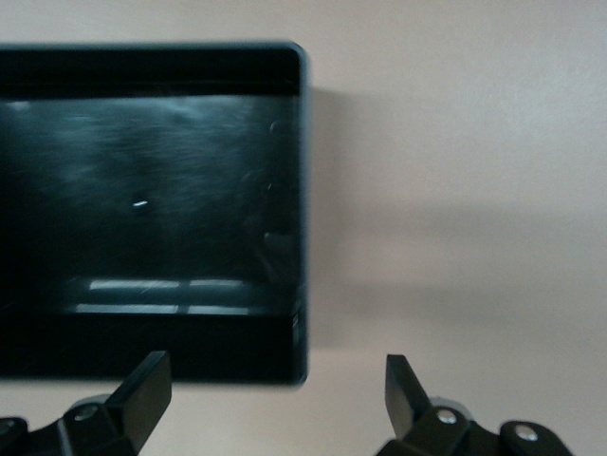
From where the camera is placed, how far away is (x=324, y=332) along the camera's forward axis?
0.369 meters

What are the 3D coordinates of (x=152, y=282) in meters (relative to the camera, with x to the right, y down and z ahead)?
(-0.151, 0.052, 0.359)

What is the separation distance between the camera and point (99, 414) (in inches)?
4.16

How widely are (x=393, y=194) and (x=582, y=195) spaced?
0.172 metres

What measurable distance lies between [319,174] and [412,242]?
0.108 metres

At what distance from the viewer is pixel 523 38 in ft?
0.979

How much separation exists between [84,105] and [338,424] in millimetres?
400

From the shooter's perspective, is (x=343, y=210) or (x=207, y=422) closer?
(x=343, y=210)

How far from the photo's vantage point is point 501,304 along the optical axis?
0.357 m

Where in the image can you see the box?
(301, 191)

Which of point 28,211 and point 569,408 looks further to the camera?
point 569,408

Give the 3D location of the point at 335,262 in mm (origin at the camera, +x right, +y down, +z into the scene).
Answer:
(28, 32, 350)

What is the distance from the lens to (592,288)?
0.351 meters

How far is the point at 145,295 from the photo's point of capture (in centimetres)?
36.2

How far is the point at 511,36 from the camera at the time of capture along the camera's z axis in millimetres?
298

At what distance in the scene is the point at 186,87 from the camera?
0.312 metres

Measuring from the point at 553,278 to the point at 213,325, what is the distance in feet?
1.080

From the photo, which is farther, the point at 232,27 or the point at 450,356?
the point at 450,356
